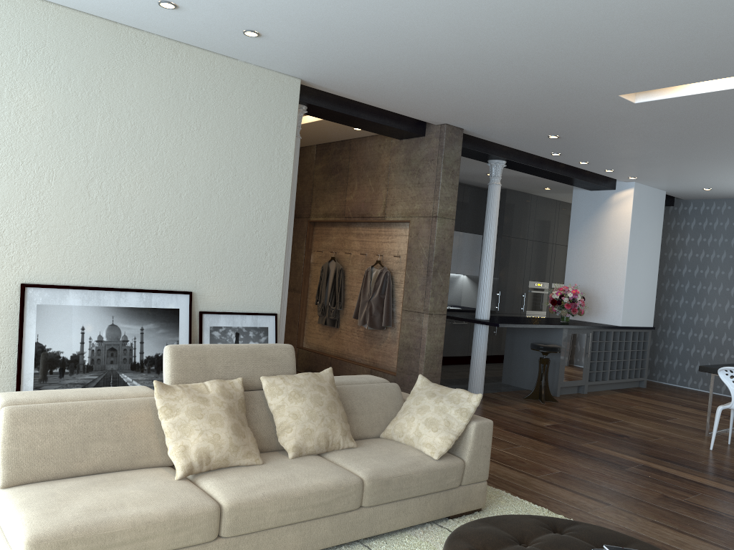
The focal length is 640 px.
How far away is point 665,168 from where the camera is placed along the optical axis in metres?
7.86

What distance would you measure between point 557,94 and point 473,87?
68 cm

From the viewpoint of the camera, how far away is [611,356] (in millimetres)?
8993

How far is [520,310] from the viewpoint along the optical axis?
11.2 metres

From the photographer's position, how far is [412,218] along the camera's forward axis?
6843mm

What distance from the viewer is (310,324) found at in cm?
839

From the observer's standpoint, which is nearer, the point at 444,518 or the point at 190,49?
the point at 444,518

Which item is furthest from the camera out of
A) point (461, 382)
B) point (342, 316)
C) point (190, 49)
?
point (461, 382)

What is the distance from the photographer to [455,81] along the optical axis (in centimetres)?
511

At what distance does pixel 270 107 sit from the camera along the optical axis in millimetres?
5251

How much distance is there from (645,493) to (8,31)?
5.34 meters

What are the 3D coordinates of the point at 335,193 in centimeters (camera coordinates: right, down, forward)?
(-40, -102, 796)

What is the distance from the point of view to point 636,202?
9.08m

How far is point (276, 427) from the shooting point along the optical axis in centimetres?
346

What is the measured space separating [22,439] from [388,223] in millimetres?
5040

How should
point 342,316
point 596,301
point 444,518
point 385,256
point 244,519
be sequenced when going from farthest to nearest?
point 596,301, point 342,316, point 385,256, point 444,518, point 244,519

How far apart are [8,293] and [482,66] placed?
3.63 m

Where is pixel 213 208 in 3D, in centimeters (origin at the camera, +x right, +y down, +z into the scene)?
(-120, -52, 499)

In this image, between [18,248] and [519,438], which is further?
[519,438]

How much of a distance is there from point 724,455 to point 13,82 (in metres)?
6.56

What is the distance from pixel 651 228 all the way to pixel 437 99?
523cm

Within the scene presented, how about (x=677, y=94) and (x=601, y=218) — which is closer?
(x=677, y=94)

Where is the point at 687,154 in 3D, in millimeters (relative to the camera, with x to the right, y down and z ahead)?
(3503, -1322, 6958)
